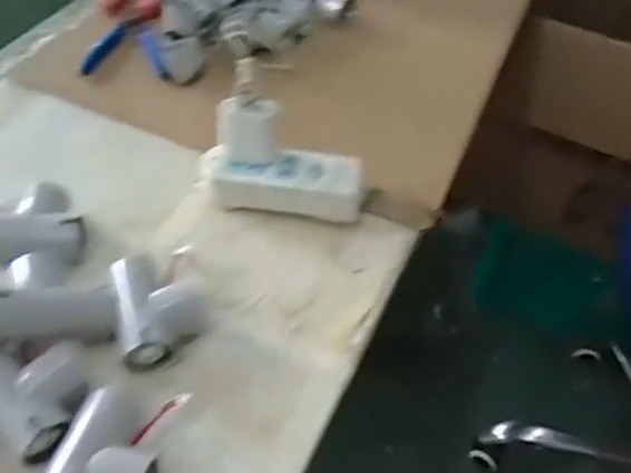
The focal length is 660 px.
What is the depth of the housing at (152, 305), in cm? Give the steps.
Opposite edges: (145, 255), (145, 368)
True size ~ 7.6 cm
Size in the image = 368 - 255 = 113 px
Distance from the camera = focal length * true size / size in the image = 660 * 7.6 / 113 = 44.4 cm
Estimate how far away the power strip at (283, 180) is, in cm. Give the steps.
Opposite edges: (208, 172), (365, 191)
True size ~ 12.7 cm
Size in the image = sqrt((365 - 208)**2 + (191 - 172)**2) = 158 px
Distance from the camera = focal length * true size / size in the image = 660 * 12.7 / 158 = 53.1 cm
